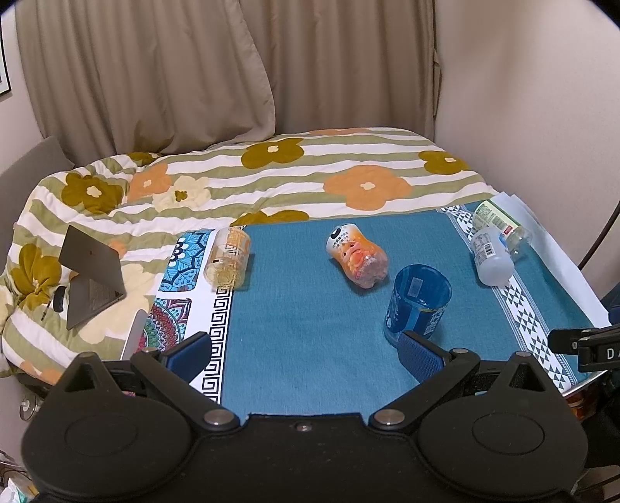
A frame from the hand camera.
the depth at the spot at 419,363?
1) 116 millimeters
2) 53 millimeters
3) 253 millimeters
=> 1
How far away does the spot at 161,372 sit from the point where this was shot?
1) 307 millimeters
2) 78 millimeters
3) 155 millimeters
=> 2
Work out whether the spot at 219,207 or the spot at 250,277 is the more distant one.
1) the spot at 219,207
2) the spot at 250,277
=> 1
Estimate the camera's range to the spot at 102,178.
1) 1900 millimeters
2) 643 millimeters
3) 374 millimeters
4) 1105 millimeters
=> 4
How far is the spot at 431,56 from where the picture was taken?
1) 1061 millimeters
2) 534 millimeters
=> 1
